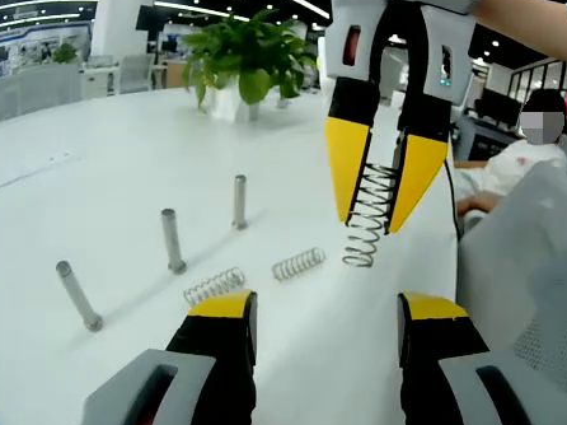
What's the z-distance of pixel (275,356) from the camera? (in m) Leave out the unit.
0.167
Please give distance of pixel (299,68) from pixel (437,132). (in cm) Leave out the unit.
64.4
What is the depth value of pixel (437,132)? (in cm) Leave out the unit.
10.5
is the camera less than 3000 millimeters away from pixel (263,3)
no
